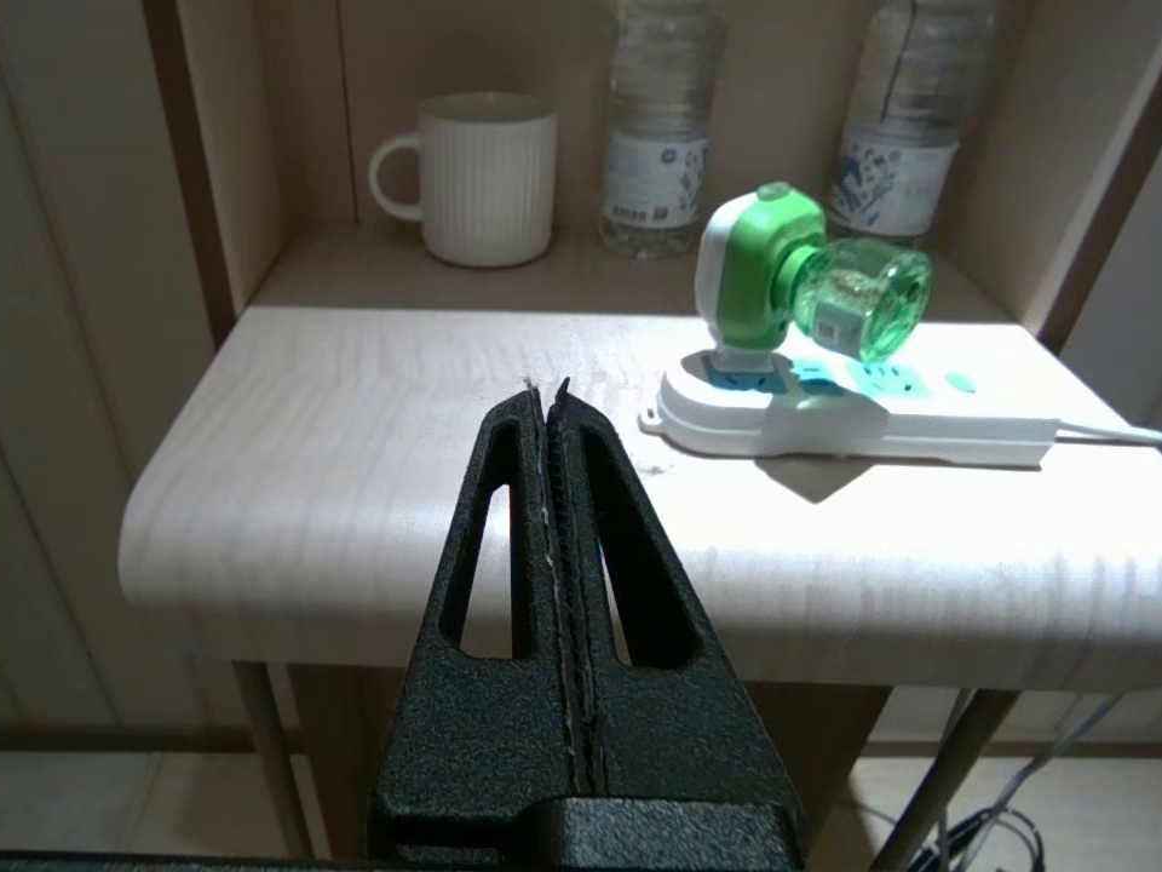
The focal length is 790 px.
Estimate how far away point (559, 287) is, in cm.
48.7
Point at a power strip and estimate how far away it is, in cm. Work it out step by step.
Position in the image: (826, 403)
Endpoints: (658, 392), (1025, 406)
Size in pixels = √((1025 - 658)² + (406 - 392)²) = 367 px
Actual size ≈ 15.7 cm
Depth = focal length · actual size / size in pixels = 790 · 15.7 / 367 = 33.8 cm
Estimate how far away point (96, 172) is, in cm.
54.9
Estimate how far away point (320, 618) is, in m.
0.314
